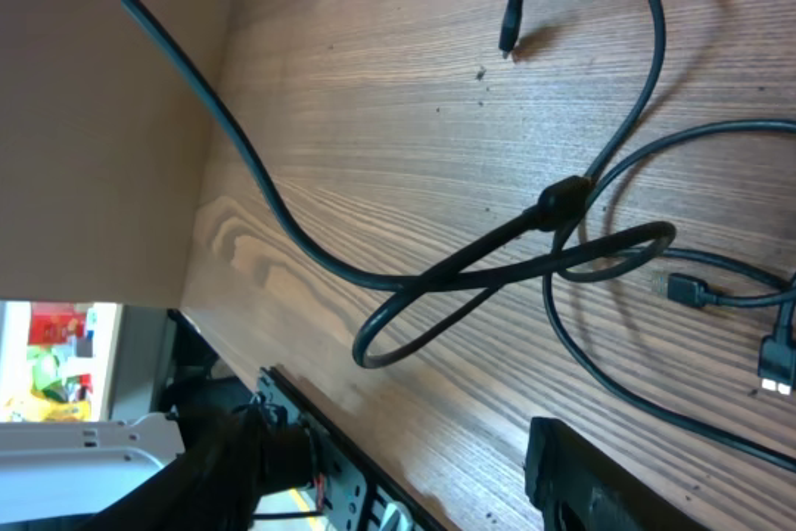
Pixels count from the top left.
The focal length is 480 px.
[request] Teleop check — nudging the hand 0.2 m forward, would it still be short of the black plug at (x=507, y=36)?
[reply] yes
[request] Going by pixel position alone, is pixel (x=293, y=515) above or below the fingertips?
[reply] Pixel (x=293, y=515) appears below the fingertips in the photo.
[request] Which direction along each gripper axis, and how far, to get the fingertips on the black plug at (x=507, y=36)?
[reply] Shift 0.078 m to the right, 0.079 m up and 0.317 m forward.
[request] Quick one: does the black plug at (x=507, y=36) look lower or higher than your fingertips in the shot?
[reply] In the shot, the black plug at (x=507, y=36) appears higher than the fingertips.
